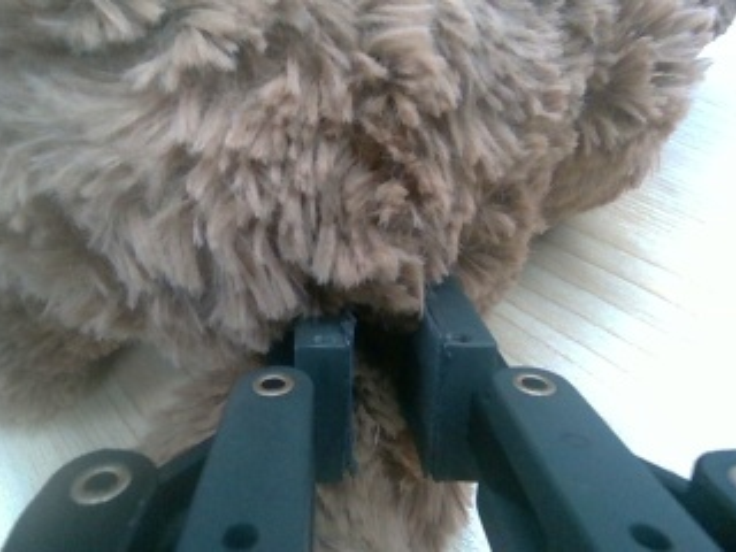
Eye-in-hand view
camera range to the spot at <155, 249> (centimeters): 7.9
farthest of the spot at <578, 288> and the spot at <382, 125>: spot at <578, 288>
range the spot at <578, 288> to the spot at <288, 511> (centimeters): 13.9
